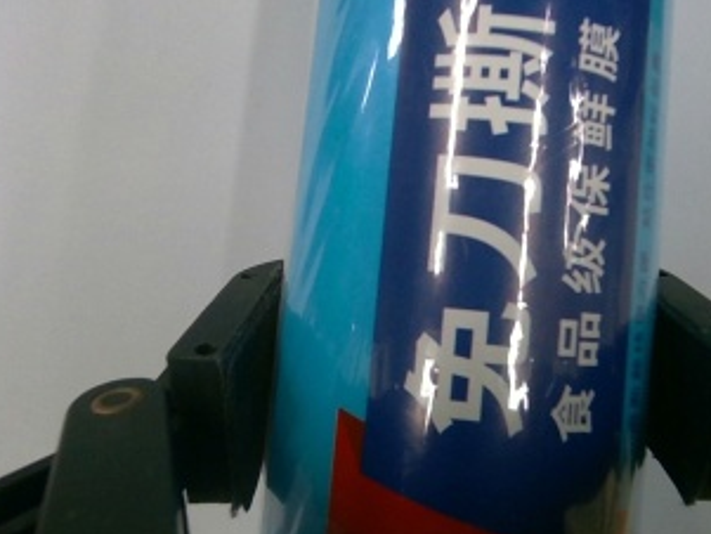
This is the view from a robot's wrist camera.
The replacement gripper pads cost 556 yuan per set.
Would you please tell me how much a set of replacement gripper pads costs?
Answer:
556 yuan
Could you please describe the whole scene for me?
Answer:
A cylindrical package in shiny clear wrapping sits between the black jaws of a gripper. Its label is light blue, dark blue and red, with white Chinese characters that describe food-grade cling film. The background is a plain, pale grey surface.
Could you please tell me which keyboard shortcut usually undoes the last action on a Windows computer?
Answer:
Ctrl+Z
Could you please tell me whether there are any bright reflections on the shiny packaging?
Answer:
Yes, bright glare streaks
distance from camera to the roll @ <473, 265>?
Answer:
0.061 metres
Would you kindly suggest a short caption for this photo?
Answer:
Gripper holding a wrapped cling film roll
Checking: how far is the surface at <511, 279> from my camera right now?
Answer:
0.060 metres
